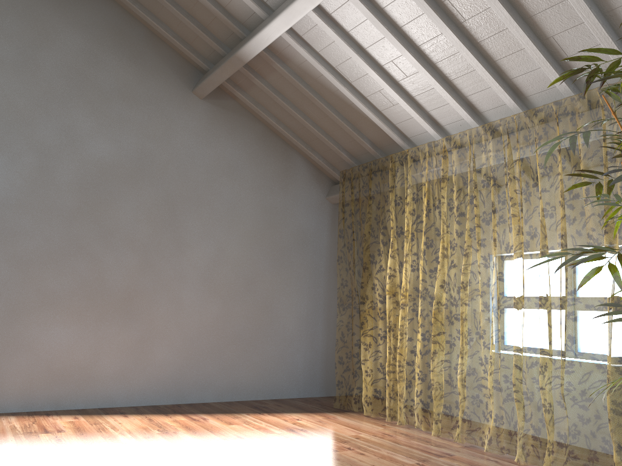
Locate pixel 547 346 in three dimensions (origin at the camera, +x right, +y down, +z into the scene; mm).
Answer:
(6946, 3344, 15815)

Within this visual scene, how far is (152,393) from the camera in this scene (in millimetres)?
5250

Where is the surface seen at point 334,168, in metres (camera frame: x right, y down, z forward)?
(0.28, -0.77, 6.37)

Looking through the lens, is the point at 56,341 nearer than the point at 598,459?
Yes

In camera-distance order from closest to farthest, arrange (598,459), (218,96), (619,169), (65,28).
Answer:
(619,169)
(65,28)
(218,96)
(598,459)

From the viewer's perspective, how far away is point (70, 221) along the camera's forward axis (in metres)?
5.00

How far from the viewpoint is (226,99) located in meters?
6.00

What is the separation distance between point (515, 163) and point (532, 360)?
4347 millimetres

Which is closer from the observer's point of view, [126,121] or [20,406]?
[20,406]

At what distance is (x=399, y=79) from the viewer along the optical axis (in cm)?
462

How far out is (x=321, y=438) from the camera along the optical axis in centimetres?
420

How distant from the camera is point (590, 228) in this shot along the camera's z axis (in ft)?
32.6

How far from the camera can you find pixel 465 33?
12.8ft

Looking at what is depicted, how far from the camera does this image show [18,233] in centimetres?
475

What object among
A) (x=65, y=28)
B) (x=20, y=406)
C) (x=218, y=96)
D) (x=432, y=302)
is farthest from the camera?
(x=432, y=302)

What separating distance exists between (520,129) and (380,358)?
7.11m

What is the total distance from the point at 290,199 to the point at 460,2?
3.15 m

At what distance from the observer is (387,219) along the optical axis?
15943 millimetres

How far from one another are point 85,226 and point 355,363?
12.2 metres

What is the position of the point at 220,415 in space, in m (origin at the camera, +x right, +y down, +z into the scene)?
(-0.82, 1.66, 4.89)

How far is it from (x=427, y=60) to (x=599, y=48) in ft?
7.14

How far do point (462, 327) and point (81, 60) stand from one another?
17.0 meters
